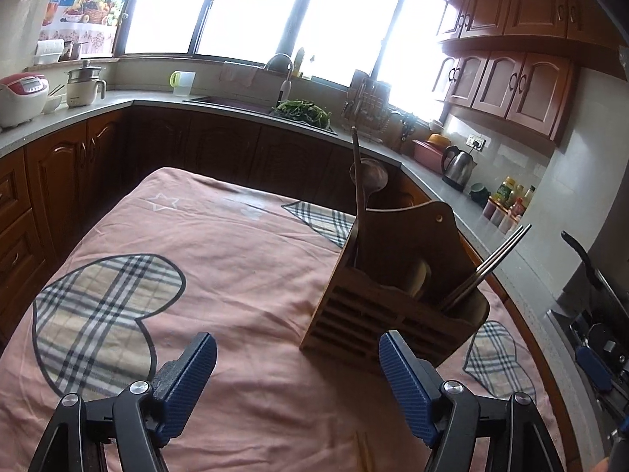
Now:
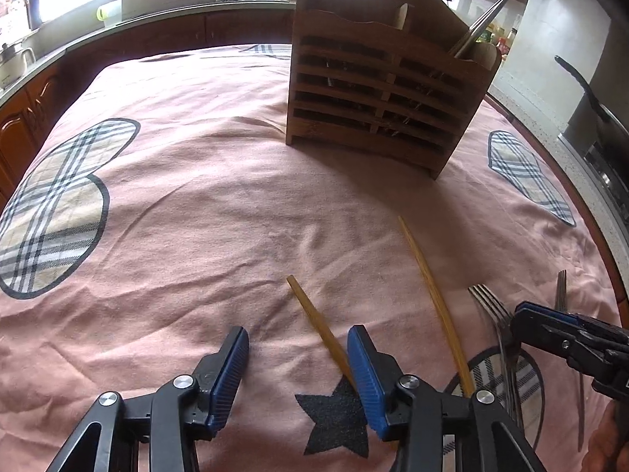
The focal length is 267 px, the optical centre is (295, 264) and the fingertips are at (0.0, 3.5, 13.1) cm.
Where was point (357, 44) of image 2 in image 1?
[373, 302]
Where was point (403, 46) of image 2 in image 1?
[409, 309]
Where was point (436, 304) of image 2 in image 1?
out of view
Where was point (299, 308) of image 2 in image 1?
out of view
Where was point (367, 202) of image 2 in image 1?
[344, 414]
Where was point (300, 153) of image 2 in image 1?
[308, 362]
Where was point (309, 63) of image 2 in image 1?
[334, 307]
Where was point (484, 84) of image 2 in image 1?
[466, 337]
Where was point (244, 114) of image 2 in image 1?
[273, 310]
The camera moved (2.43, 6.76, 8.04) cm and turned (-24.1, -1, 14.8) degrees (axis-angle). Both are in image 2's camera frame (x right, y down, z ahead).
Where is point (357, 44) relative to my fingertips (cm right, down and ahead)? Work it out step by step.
Match in image 1: (373, 302)
Lens distortion: too large to triangulate
Estimated depth ≈ 12.7 cm
Right of the camera ≈ 4.1 cm
Down from the camera ≈ -14.4 cm
Offset = (right, down, depth) - fingertips = (4.1, -14.4, 12.7) - (0.0, 3.5, 13.1) = (4.1, -17.9, -0.4) cm
Between the fingers? no
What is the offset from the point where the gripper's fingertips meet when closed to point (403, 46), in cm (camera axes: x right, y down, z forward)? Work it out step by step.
Match in image 1: (409, 309)
Lens distortion: too large to triangulate
Estimated depth ≈ 12.0 cm
Right of the camera ≈ 7.1 cm
Down from the camera ≈ -14.3 cm
Offset = (right, down, depth) - fingertips = (7.1, -14.3, 12.0) - (0.0, 3.5, 13.1) = (7.1, -17.8, -1.1) cm
Between the fingers? no
